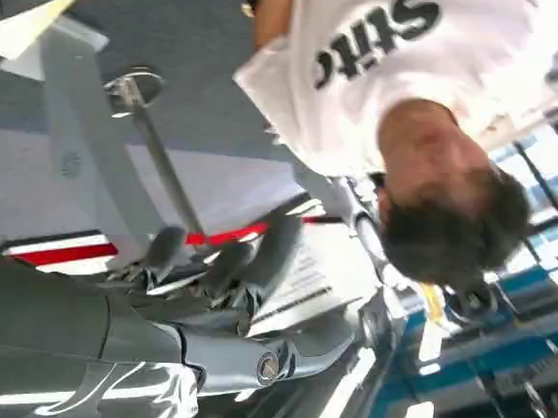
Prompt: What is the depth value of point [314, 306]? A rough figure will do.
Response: Around 8.2 metres.

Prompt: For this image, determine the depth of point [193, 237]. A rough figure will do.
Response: Around 1.8 metres.

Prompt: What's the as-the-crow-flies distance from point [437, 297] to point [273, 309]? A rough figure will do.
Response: Around 6.6 metres.

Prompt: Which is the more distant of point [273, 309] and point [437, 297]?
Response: Point [273, 309].

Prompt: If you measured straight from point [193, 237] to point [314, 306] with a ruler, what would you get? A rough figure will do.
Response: Around 6.7 metres.

